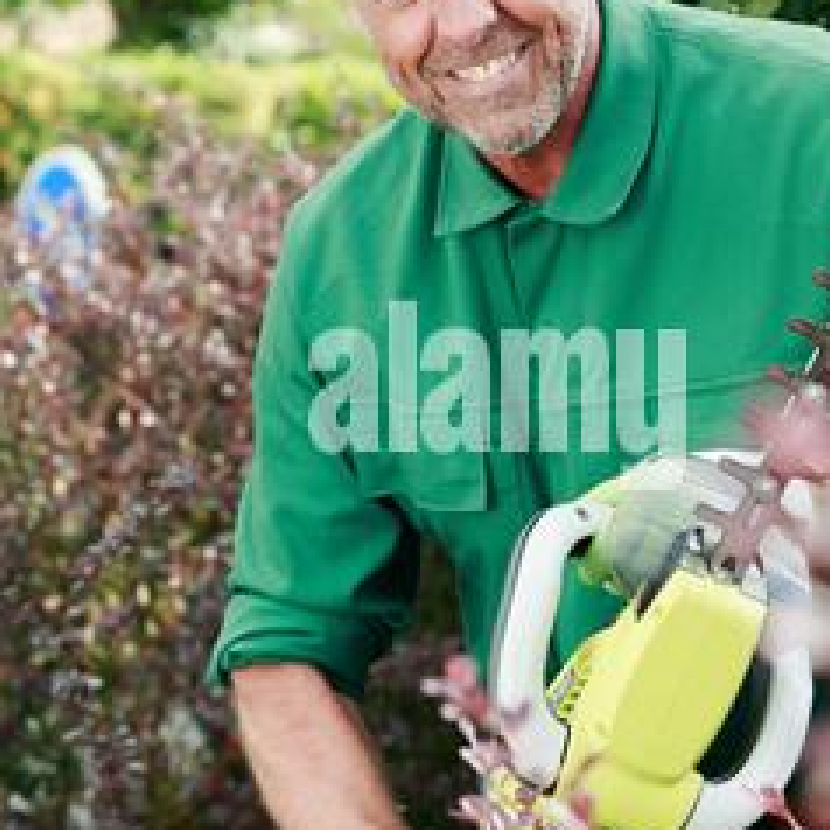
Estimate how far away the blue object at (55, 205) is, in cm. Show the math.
Edge pixels: (68, 144), (68, 279)
Physical span ≈ 20.6 cm
Apparent span = 279 − 144 = 135 px
Focal length ≈ 3000 px
Distance = focal length × physical span / apparent span = 3000 × 20.6 / 135 = 457.8 cm
